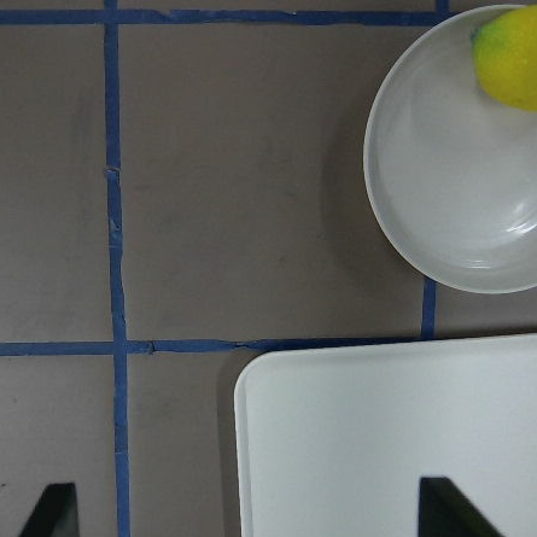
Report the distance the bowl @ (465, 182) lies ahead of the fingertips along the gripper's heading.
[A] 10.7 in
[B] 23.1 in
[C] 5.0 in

[A] 10.7 in

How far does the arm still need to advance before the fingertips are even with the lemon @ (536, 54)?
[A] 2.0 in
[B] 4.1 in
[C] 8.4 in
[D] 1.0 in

[C] 8.4 in

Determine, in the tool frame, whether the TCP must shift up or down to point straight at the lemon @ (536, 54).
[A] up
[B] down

[A] up

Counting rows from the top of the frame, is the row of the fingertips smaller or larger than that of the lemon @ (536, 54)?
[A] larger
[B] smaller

[A] larger

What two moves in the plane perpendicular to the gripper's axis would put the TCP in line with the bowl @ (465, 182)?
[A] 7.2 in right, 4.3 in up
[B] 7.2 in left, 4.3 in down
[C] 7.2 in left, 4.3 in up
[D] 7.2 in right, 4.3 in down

[A] 7.2 in right, 4.3 in up

